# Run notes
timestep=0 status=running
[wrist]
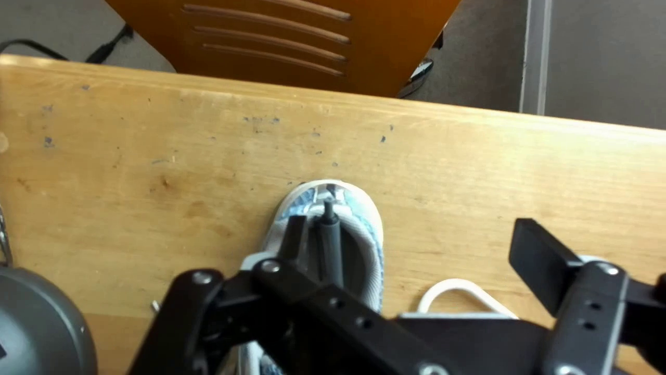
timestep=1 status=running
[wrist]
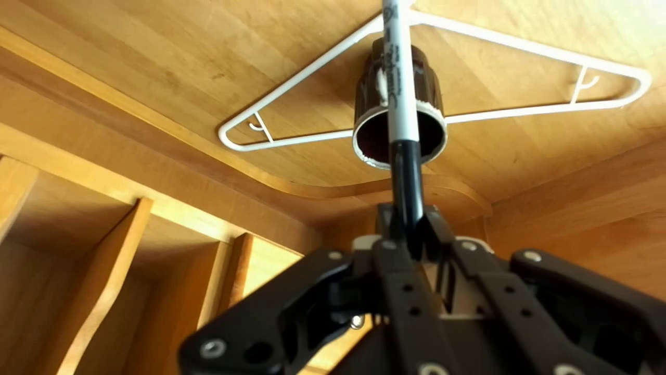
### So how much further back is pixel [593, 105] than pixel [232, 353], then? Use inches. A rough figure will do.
11 inches

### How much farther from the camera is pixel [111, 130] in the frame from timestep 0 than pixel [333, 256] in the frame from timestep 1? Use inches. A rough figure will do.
7 inches

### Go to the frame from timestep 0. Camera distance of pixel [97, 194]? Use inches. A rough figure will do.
11 inches

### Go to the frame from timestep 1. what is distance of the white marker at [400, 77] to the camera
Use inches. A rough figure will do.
7 inches

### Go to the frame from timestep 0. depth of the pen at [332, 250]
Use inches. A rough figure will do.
8 inches

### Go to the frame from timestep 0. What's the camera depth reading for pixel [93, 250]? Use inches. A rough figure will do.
11 inches

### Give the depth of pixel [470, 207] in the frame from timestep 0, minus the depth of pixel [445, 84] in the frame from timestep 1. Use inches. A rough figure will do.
-2 inches

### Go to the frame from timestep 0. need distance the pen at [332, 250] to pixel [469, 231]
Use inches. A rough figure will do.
6 inches

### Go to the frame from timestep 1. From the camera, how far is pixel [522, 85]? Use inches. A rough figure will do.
14 inches

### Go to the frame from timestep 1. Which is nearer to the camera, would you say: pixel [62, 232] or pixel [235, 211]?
pixel [62, 232]

